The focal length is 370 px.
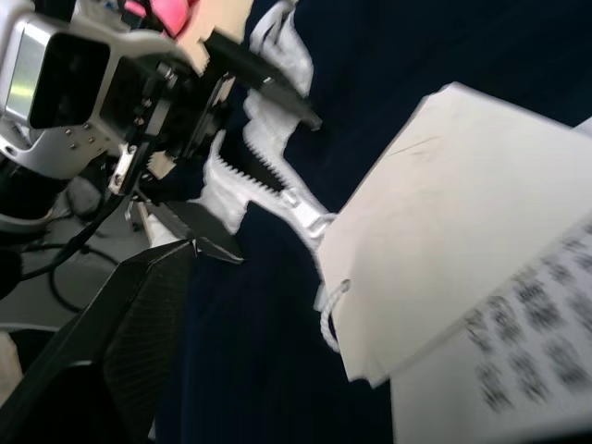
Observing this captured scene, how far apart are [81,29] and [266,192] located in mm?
99

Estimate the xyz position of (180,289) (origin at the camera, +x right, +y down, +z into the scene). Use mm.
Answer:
(-26, 17, 87)

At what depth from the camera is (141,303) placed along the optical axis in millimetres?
66

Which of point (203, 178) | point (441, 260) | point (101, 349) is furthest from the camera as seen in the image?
point (203, 178)

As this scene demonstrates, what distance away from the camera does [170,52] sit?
0.19m

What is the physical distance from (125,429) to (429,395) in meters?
0.07

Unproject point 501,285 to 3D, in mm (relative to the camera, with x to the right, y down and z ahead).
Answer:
(50, 16, 86)

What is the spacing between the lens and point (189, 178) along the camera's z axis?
0.23m

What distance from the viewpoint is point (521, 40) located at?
11.1 cm

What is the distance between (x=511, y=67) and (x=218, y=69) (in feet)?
0.44

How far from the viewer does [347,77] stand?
0.526 ft

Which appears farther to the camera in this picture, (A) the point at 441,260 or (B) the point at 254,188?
(B) the point at 254,188

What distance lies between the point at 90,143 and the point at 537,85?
0.24 m

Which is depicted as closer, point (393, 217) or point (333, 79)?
point (393, 217)

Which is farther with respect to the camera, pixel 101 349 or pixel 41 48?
pixel 41 48

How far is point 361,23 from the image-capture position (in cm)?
16.0

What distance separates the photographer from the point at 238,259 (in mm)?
172

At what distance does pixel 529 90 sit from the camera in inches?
4.11

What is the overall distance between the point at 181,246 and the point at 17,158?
0.19 metres

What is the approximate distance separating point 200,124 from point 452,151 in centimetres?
14.1

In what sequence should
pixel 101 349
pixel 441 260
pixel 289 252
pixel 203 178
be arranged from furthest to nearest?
pixel 203 178 → pixel 289 252 → pixel 441 260 → pixel 101 349

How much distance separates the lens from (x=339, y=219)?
141 mm

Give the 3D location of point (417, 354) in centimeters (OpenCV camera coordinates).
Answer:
(3.3, 3.6, 9.5)
